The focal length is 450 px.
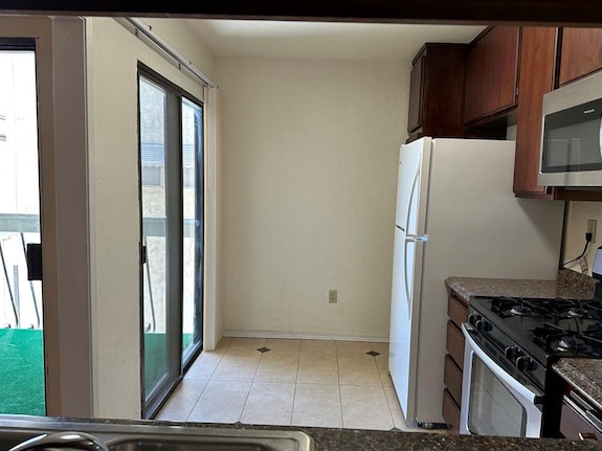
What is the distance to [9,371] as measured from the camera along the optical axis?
300 cm

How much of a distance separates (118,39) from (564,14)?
188 centimetres

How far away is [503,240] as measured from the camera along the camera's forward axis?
2.50 metres

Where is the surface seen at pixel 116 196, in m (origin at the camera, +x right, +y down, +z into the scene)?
(-0.83, -0.13, 2.05)

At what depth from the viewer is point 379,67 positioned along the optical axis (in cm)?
385

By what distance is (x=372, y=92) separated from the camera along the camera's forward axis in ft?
12.7

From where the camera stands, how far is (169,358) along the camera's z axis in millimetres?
3058

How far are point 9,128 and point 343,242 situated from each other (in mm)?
2617

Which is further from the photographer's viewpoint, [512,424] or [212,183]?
[212,183]

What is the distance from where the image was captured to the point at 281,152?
3.96 m

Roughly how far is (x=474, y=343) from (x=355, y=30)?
7.29 ft

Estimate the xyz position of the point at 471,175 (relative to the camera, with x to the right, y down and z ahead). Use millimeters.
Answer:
(942, -277, 2468)

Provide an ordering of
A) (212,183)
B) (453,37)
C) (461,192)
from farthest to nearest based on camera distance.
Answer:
(212,183) → (453,37) → (461,192)

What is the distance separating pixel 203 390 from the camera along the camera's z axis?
3.09 m

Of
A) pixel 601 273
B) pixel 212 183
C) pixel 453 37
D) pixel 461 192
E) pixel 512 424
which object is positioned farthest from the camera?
pixel 212 183

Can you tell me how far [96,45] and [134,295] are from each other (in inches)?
45.6

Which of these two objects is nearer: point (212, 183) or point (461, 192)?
point (461, 192)

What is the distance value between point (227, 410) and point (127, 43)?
216cm

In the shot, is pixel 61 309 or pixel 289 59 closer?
pixel 61 309

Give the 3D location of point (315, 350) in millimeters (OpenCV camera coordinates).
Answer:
(127, 1074, 3860)

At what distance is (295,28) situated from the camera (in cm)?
310

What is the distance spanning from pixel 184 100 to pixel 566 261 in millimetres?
2662

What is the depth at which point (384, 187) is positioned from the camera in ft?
13.0
